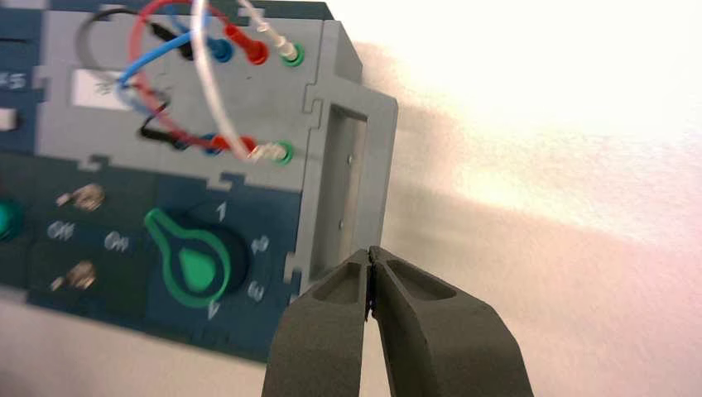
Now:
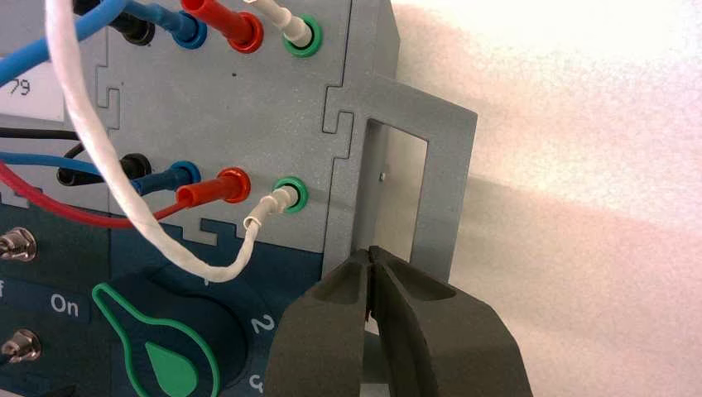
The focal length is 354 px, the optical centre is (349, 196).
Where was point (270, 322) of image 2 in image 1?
[265, 242]
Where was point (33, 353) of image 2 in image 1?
[88, 278]
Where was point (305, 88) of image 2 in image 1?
[293, 86]
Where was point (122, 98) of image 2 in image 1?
[175, 94]
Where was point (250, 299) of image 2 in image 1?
[252, 227]
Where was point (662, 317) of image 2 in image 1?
[557, 264]
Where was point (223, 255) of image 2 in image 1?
[234, 197]
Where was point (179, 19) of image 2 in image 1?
[218, 43]
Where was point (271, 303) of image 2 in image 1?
[266, 228]
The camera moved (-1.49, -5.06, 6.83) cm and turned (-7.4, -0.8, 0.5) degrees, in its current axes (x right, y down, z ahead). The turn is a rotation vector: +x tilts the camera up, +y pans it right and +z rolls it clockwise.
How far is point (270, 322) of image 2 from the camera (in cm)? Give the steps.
Match in image 1: (265, 242)
Lens distortion: small
Without the rotation = (265, 242) rotated by (7.4, 0.8, -0.5) degrees = (271, 197)
Parallax in y = 197 - 322 = -125 px
Pixels from centre = 197 - 196 = 1 px
Depth = (focal length * move down - pixels from centre * move ahead) / parallax = (354 * (-5.06) - 1 * 6.83) / (-125) = (-1791.24 - 6.83) / (-125) = -1798.07 / (-125) = 14.4 cm
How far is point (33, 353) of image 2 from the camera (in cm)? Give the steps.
Match in image 1: (88, 278)
Lens distortion: small
Without the rotation = (88, 278) rotated by (7.4, 0.8, -0.5) degrees = (101, 233)
Parallax in y = 233 - 353 = -120 px
Pixels from centre = 233 - 196 = 37 px
Depth = (focal length * move down - pixels from centre * move ahead) / parallax = (354 * (-5.06) - 37 * 6.83) / (-120) = (-1791.24 - 252.71) / (-120) = -2043.95 / (-120) = 17.0 cm
